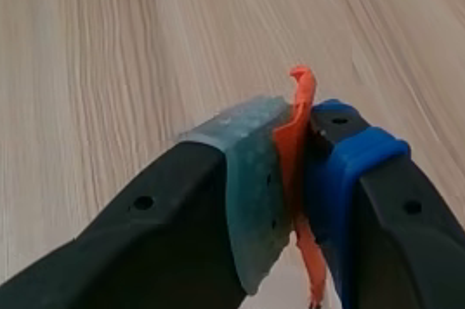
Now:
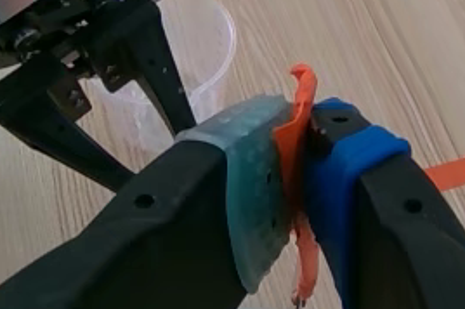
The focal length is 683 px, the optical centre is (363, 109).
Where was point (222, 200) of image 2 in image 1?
on the gripper
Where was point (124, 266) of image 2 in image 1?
on the gripper
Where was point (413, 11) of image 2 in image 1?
out of view
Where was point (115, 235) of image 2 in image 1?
on the gripper
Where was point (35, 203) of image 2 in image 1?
out of view
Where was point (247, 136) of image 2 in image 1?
on the gripper
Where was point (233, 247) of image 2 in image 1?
on the gripper
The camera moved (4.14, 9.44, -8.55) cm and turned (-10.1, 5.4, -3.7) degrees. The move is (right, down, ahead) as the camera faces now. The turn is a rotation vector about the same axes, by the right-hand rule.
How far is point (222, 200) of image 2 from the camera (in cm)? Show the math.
In image 1: it moves with the camera, so can't triangulate
Depth ~ 9.8 cm
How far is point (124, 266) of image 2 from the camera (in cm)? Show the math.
In image 1: it moves with the camera, so can't triangulate
Depth ~ 7.5 cm
